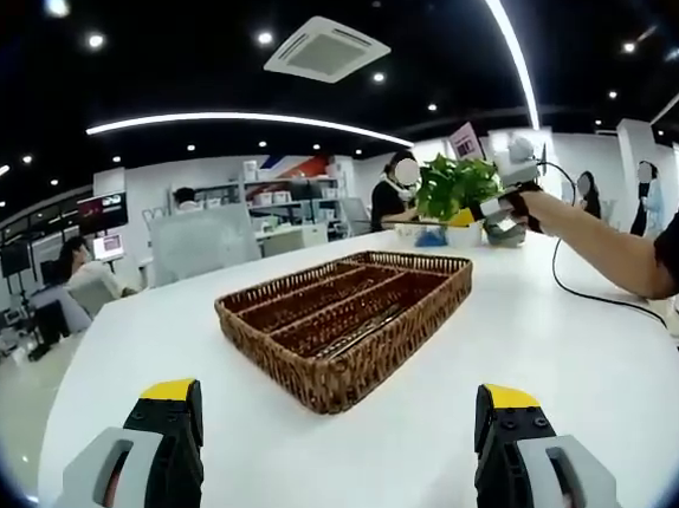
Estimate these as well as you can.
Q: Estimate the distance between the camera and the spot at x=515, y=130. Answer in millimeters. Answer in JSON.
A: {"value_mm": 3561}
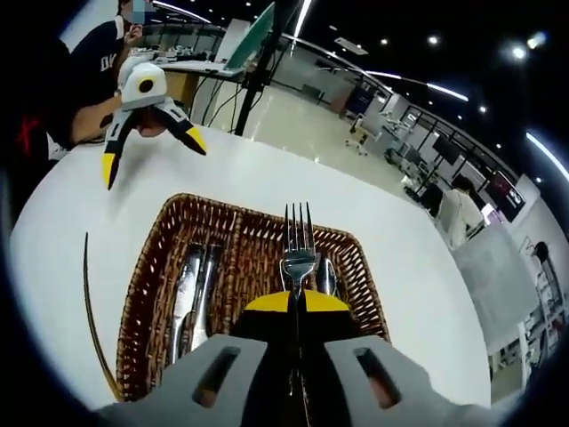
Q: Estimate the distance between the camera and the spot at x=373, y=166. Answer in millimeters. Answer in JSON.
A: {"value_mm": 3586}
